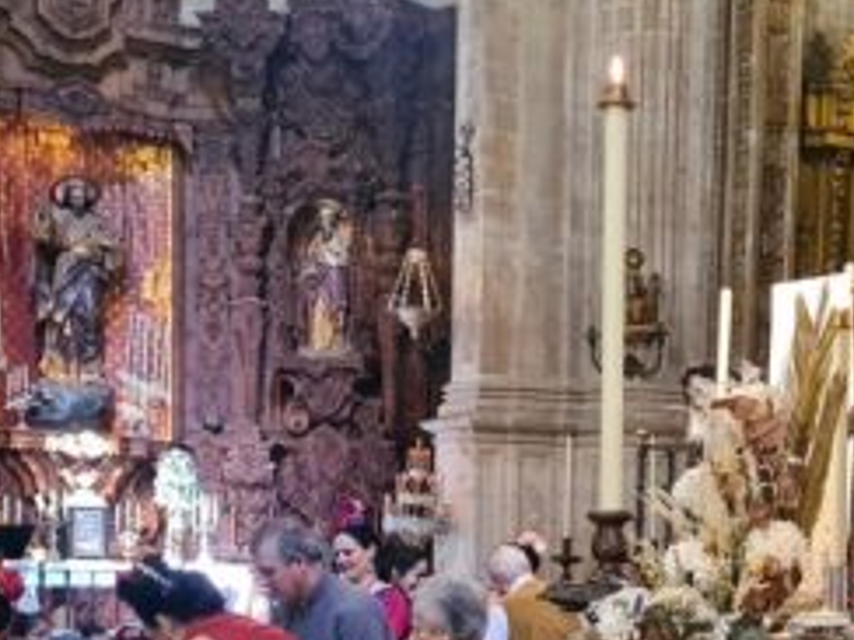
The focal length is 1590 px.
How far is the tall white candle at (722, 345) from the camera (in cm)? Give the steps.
Edges: (725, 286), (722, 390)
True span ≈ 26.5 cm
Span in the image = √((725 - 722)² + (390 - 286)²) = 104 px
Depth = focal length · true span / span in the image = 1590 · 26.5 / 104 = 405.1 cm
